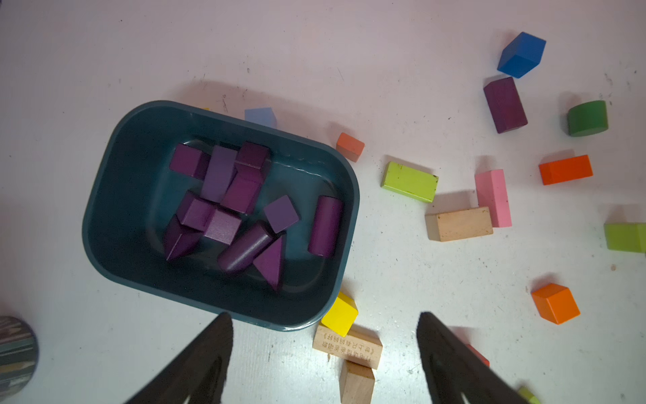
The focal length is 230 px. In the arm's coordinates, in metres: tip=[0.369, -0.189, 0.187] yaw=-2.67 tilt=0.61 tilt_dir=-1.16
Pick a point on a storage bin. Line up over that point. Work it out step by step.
Storage bin: pixel (115, 223)
Going straight down, the gripper lands at: (318, 265)
Gap right in the image ~ -0.207 m
Gap up in the image ~ 0.044 m
Image right, in the arm's axes = (cos(yaw), sin(yaw)) = (cos(-2.67), sin(-2.67)) = (-0.891, -0.454)
Image up, in the arm's axes = (-sin(yaw), cos(yaw)) = (0.454, -0.891)
Move = gap right * image right + gap up * image up = -0.207 * (-0.891, -0.454) + 0.044 * (0.454, -0.891) = (0.204, 0.055) m
New position = tip + move = (0.369, -0.189) + (0.204, 0.055) = (0.573, -0.134) m
Length of the move = sqrt(0.204**2 + 0.055**2) = 0.211 m
Lined up already (within 0.02 m)? 0.211 >= 0.02, so no
